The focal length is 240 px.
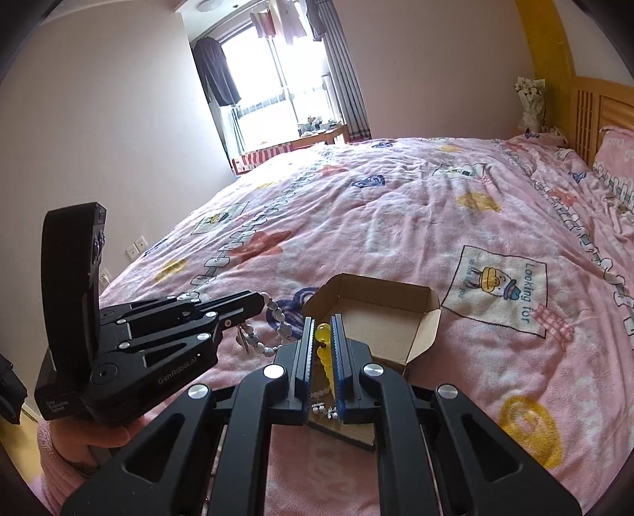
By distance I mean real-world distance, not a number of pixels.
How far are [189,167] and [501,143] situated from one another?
2211 millimetres

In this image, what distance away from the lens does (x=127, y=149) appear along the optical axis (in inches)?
48.38

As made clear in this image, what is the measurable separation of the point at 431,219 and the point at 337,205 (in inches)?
10.94

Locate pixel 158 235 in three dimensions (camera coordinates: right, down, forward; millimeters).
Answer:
(-1243, -203, 1580)

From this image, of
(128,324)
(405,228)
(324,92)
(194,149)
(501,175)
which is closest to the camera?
(128,324)

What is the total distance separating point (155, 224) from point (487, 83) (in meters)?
2.707

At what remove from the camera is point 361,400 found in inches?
2.65

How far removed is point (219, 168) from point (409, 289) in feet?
7.208

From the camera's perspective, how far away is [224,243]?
2.166 ft

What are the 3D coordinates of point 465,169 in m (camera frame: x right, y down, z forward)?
(0.526, -0.331, 0.717)

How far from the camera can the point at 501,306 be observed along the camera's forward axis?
29.1 centimetres

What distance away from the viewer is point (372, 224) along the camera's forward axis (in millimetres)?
563

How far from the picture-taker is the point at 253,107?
2.605m

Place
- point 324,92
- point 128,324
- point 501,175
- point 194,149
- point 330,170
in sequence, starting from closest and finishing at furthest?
1. point 128,324
2. point 501,175
3. point 330,170
4. point 194,149
5. point 324,92

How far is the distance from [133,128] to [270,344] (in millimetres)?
1934

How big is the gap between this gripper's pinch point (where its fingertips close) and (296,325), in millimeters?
259

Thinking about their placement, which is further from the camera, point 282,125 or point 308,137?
point 282,125

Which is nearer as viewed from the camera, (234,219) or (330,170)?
(234,219)

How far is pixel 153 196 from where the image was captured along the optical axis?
1500mm

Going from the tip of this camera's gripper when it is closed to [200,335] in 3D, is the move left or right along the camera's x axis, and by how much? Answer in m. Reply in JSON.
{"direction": "left", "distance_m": 0.067}

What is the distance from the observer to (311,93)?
2.272 m

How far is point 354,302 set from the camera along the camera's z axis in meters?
0.375

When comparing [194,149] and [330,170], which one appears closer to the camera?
[330,170]

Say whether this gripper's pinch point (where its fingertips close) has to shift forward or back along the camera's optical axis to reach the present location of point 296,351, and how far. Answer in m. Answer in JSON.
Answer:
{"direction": "back", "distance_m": 0.036}

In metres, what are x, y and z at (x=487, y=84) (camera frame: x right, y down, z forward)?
(1.210, -1.273, 1.081)

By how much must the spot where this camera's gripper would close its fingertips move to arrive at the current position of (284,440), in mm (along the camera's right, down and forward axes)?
(-42, 177, 103)

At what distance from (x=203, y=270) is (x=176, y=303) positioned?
0.464 metres
